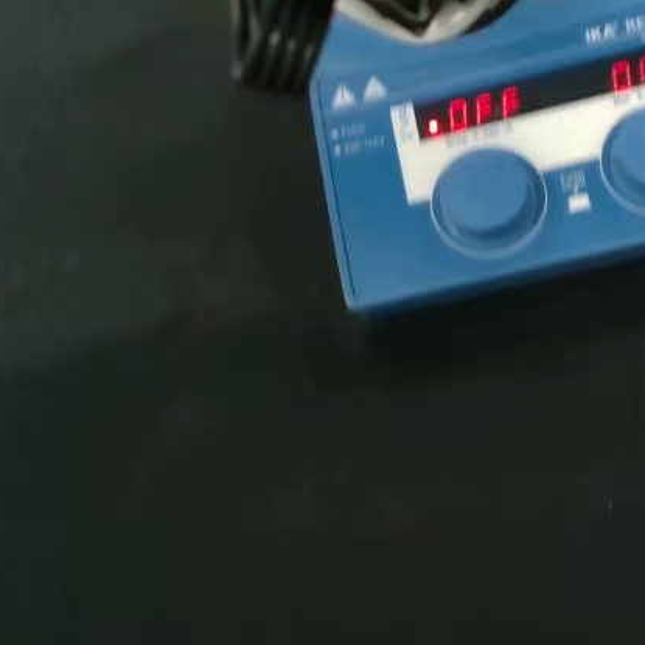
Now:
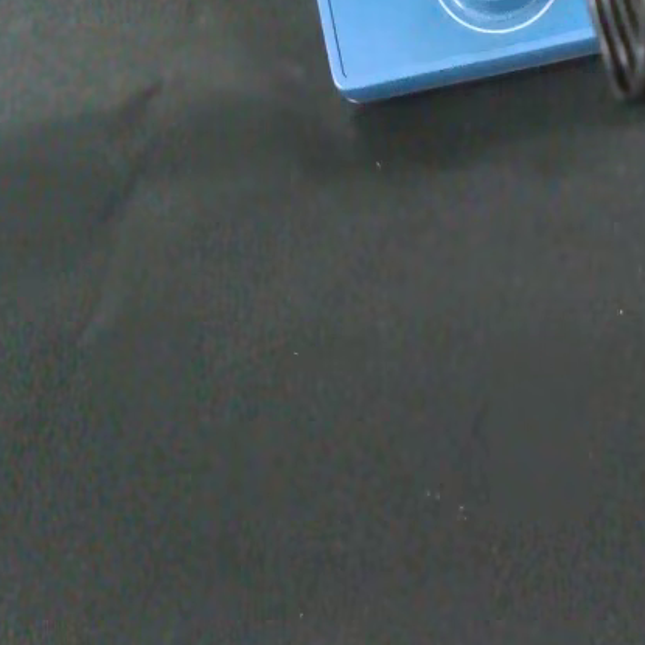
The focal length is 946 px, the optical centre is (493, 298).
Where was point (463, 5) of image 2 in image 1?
[461, 235]
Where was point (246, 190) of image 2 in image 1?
[266, 401]
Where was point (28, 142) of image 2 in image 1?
[72, 364]
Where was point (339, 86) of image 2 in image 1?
[352, 306]
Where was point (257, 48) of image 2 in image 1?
[280, 276]
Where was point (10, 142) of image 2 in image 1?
[55, 365]
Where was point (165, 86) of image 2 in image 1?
[198, 311]
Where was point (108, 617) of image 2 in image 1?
out of view
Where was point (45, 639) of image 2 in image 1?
out of view
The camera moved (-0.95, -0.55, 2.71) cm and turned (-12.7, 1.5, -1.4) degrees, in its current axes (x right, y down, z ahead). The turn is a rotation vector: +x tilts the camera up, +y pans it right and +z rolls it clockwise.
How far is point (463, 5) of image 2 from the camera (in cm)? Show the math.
Same point in image 1: (461, 235)
Lens distortion: small
Without the rotation = (461, 235) rotated by (12.7, -1.5, 1.4) degrees = (439, 16)
Disparity in x = 439 - 463 = -24 px
Pixels from centre = 439 - 493 = -54 px
Depth = (focal length · move right - pixels from centre · move ahead) / disparity = (946 · (-0.95) - (-54) · 2.71) / (-24) = (-898.7 - (-146.34)) / (-24) = -752.36 / (-24) = 31.3 cm
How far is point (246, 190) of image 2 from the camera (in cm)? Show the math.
Same point in image 1: (266, 401)
Lens distortion: small
Without the rotation = (266, 401) rotated by (12.7, -1.5, 1.4) degrees = (239, 184)
Disparity in x = 239 - 246 = -7 px, too small to triangulate
Estimated depth ≈ 32.1 cm
